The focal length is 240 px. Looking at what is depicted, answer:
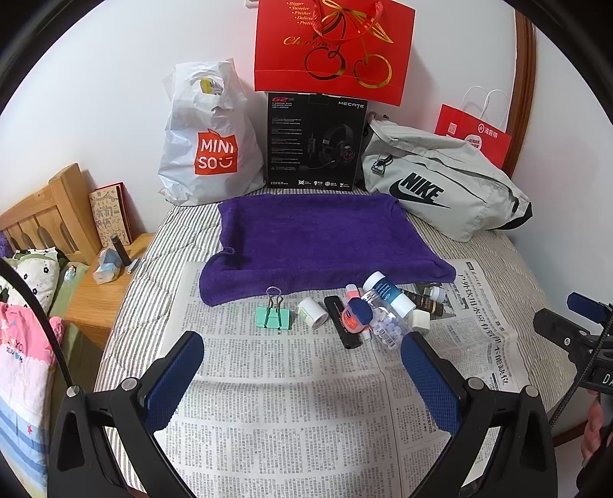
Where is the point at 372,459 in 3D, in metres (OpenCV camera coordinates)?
(0.072, 0.200, 0.174)

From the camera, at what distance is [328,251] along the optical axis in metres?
0.392

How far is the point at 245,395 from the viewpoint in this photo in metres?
0.219

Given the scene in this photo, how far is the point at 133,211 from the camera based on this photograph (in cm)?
64.5

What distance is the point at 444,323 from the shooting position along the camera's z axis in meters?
0.303

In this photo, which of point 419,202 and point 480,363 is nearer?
point 480,363

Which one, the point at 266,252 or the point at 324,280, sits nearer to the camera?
the point at 324,280

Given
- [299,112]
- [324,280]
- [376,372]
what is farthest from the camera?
[299,112]

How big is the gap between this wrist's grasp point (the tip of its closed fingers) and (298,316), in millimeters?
180

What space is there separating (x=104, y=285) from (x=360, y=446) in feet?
2.417

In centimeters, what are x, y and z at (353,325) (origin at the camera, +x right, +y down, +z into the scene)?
(5.9, 7.1, 27.1)

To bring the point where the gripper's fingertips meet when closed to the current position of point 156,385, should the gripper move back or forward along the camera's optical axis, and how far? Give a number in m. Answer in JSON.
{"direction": "back", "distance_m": 0.067}

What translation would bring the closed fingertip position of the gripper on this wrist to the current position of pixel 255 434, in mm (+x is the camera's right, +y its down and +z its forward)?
(-48, 137, 61)

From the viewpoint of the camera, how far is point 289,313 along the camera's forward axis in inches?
11.50

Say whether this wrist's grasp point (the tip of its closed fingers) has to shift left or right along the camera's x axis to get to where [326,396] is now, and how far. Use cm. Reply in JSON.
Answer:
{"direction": "right", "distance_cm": 2.5}

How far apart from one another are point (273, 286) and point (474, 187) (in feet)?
1.450

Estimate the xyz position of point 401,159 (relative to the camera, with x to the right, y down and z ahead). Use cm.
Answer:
(22.7, -24.7, 47.3)

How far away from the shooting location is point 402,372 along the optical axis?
24.4 centimetres

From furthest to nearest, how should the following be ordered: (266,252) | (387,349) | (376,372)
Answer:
(266,252)
(387,349)
(376,372)

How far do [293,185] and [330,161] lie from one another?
4.26 inches

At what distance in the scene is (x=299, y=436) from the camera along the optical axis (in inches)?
7.59

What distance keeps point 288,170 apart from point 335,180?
0.116 m

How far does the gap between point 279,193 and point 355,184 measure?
0.211 metres

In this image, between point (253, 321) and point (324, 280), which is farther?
point (324, 280)

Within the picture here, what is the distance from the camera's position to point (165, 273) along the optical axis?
1.131 ft

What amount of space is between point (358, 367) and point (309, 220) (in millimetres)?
294

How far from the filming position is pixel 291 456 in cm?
17.8
